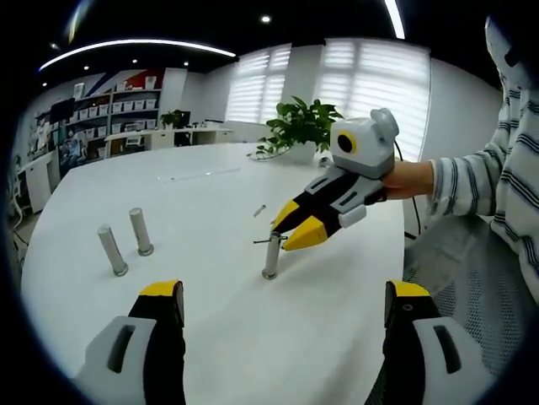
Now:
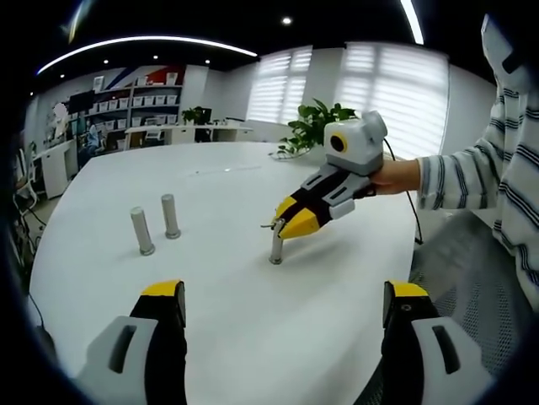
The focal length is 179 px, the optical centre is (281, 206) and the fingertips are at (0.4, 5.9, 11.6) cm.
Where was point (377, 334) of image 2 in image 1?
[379, 337]
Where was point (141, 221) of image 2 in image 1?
[110, 240]
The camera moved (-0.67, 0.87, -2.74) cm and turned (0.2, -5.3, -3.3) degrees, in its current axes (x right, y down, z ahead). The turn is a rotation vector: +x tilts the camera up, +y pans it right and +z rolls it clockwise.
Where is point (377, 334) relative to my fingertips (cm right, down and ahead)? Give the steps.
Match in image 1: (379, 337)
Lens distortion: too large to triangulate
Depth ≈ 14.5 cm
Right of the camera ≈ 11.2 cm
Down from the camera ≈ 14.9 cm
From the fingertips = (right, down, depth) - fingertips = (11.2, 14.9, 14.5) - (0.4, 5.9, 11.6) = (10.8, 9.0, 2.9) cm
Between the fingers? no
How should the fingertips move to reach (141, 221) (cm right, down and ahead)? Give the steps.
Match in image 1: (110, 240)
Lens distortion: too large to triangulate
Depth ≈ 17.2 cm
Right of the camera ≈ -17.5 cm
Down from the camera ≈ 2.0 cm
From the fingertips = (right, down, depth) - fingertips = (-17.5, 2.0, 17.2) - (0.4, 5.9, 11.6) = (-17.9, -3.9, 5.6) cm
Between the fingers? no
